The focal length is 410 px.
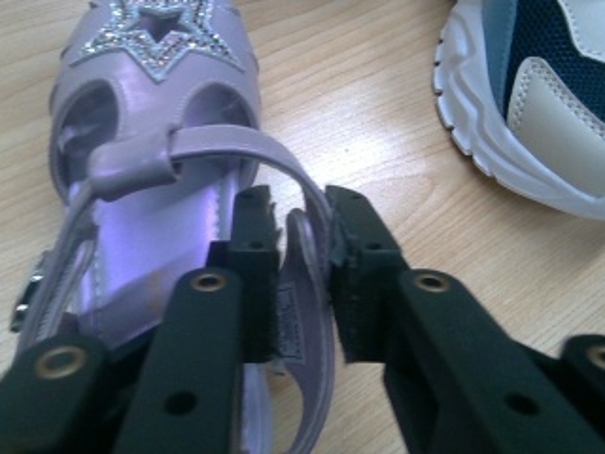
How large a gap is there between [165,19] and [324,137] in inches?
3.37

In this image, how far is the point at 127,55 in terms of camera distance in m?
0.089

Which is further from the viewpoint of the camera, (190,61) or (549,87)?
(549,87)

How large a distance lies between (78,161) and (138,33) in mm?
34

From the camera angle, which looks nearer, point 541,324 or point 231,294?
point 231,294

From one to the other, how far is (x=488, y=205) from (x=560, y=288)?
0.138ft

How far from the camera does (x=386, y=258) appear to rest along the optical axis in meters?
0.081

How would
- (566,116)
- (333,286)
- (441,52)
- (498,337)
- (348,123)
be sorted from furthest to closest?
(441,52), (348,123), (566,116), (333,286), (498,337)

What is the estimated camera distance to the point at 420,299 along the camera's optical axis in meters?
0.072

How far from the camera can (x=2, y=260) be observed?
0.126 m

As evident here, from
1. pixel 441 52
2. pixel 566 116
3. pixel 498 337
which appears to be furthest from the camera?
pixel 441 52

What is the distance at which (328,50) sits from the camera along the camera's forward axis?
7.48 inches

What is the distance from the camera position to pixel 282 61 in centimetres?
18.2

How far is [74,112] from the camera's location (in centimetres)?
9.0

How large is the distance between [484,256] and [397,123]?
0.066 meters

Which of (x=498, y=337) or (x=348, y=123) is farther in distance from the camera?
(x=348, y=123)

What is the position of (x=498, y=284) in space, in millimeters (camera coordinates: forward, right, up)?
(164, 75, -22)

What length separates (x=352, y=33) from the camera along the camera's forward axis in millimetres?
197

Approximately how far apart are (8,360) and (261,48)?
0.154 meters

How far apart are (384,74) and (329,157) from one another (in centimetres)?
5.5

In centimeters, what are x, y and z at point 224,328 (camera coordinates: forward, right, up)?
(6.4, -1.2, -1.6)

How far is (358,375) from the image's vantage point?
13.9 cm

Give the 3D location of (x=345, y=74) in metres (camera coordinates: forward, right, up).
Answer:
(0.186, 0.019, 0.069)
